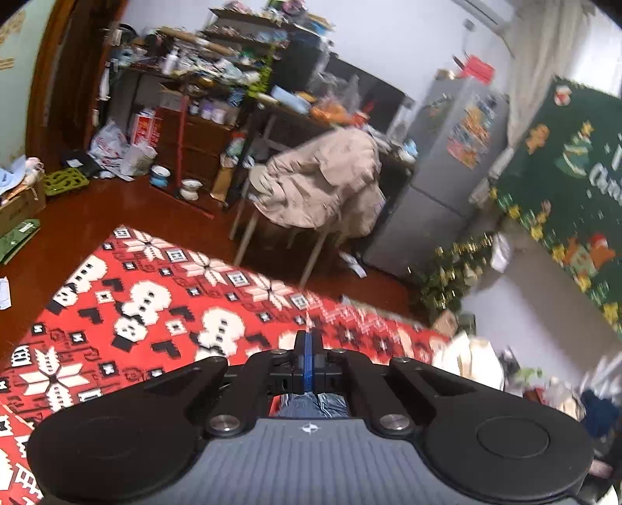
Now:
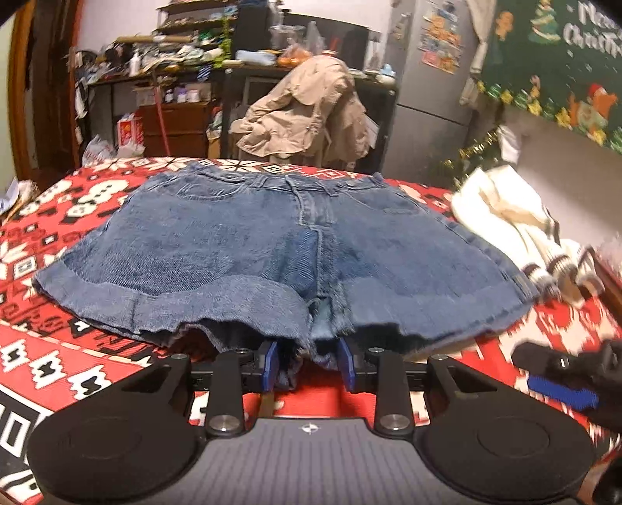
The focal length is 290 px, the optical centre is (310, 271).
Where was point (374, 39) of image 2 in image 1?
[407, 106]
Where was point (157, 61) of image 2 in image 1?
[194, 69]
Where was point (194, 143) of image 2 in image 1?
[206, 163]
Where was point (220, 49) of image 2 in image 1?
[258, 75]
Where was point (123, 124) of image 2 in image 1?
[142, 119]
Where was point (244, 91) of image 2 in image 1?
[267, 124]
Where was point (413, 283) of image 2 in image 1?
hidden
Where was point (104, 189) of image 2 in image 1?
[148, 298]
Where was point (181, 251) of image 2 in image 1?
hidden
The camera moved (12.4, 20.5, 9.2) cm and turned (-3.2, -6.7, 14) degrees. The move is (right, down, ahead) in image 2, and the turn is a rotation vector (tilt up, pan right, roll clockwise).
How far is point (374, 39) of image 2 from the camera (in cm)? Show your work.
Same point in image 1: (407, 106)
Lens distortion: too large to triangulate
Depth by eye ≈ 157.5 cm
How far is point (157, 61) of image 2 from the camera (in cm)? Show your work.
Same point in image 1: (194, 69)
Lens distortion: too large to triangulate
Depth by eye ≈ 129.2 cm
